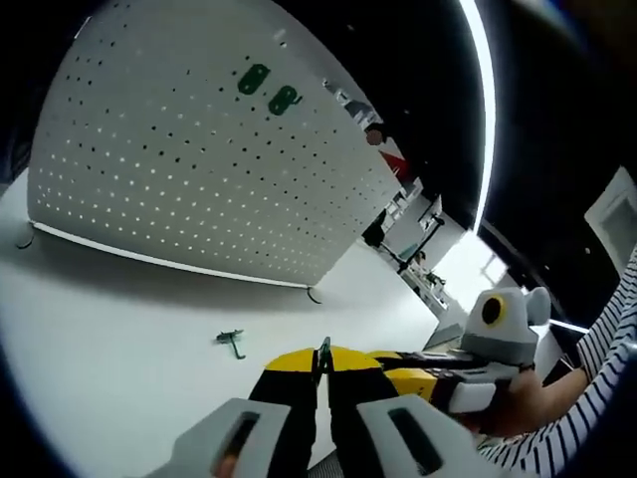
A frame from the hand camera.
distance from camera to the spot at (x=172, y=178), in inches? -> From the viewpoint of this photo, the spot at (x=172, y=178) is 8.5 in away.
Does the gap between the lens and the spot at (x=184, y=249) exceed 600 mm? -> nope
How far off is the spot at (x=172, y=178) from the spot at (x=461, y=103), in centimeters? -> The direct distance between the spot at (x=461, y=103) and the spot at (x=172, y=178) works out to 310.9 cm.
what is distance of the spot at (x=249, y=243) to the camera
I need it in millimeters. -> The spot at (x=249, y=243) is at a depth of 366 mm.
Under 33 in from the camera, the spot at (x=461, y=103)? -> nope
